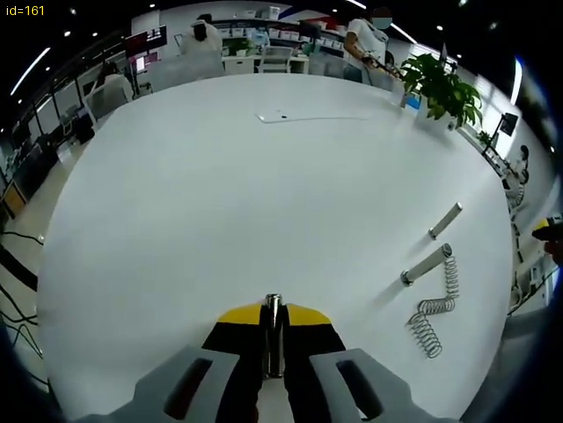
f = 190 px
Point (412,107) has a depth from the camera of 0.798 metres.
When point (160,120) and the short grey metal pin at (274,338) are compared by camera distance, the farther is point (160,120).
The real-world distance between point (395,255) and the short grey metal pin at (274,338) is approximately 0.141 metres.
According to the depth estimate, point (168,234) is 0.155 metres from the camera.
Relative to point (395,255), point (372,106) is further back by 0.343 metres.
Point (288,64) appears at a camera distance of 2.080 metres.
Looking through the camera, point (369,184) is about 0.219 metres away.
